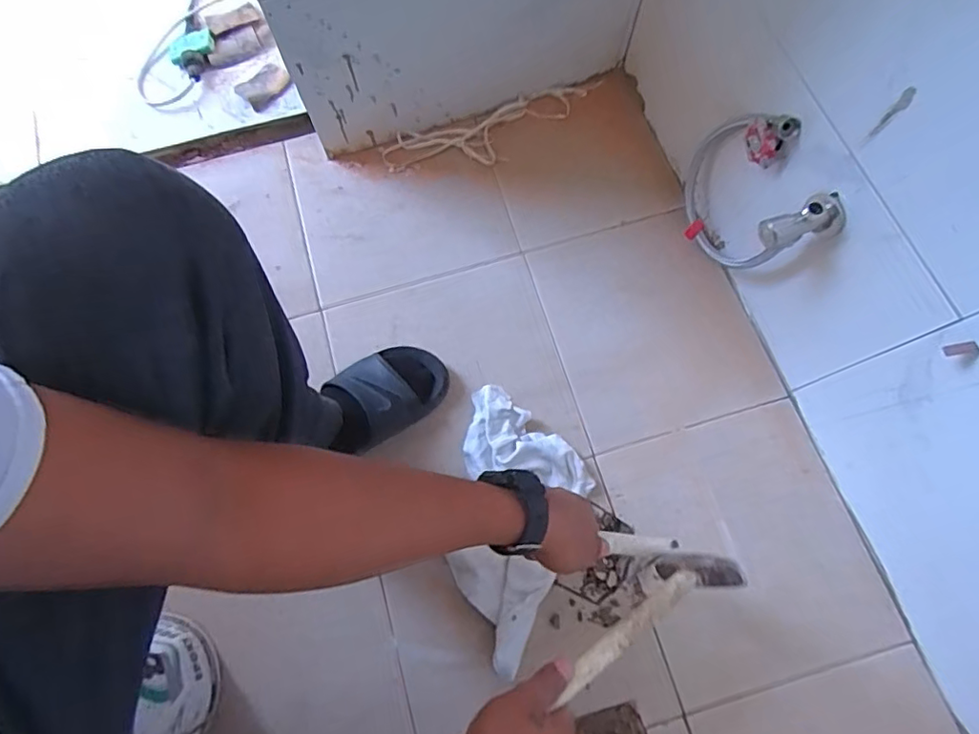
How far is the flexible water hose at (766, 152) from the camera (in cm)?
66.7
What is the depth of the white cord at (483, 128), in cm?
86.0
